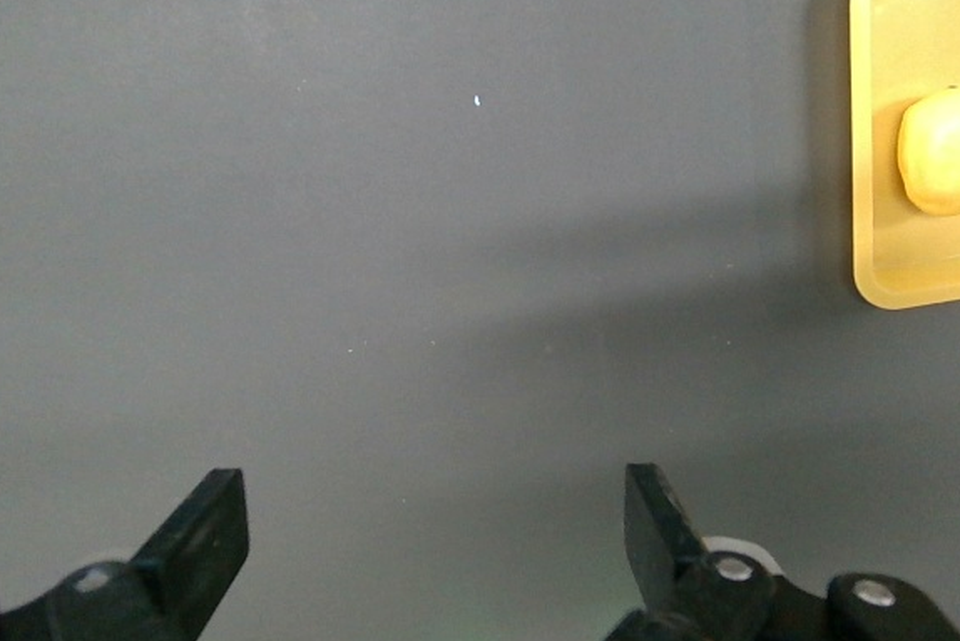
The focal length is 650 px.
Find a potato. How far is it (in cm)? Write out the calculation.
Position in the image: (947, 149)
Endpoints: (949, 87), (949, 213)
Span in pixels = 213 - 87 = 126 px
Real span ~ 8.7 cm
Distance = focal length * real span / span in pixels = 650 * 8.7 / 126 = 44.9 cm
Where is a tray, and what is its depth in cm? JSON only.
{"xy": [872, 158], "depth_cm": 48.5}
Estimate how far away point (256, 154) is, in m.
0.477
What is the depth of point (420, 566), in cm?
57.1
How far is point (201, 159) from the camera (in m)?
0.476
